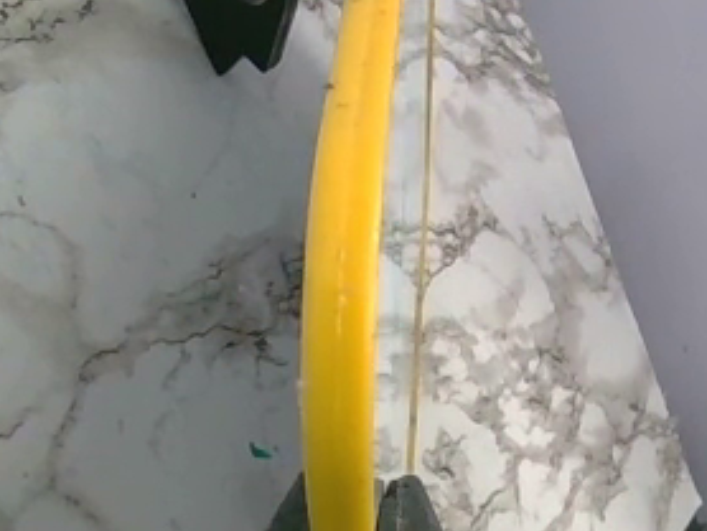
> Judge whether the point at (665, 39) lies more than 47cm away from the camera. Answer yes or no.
Yes.
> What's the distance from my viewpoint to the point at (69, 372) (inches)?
9.6in.
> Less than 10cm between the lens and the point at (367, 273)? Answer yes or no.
Yes.
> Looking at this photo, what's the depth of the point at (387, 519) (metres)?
0.117m.
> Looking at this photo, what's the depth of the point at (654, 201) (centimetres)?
63.7cm.
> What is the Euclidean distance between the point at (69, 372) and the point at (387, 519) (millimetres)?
147mm.
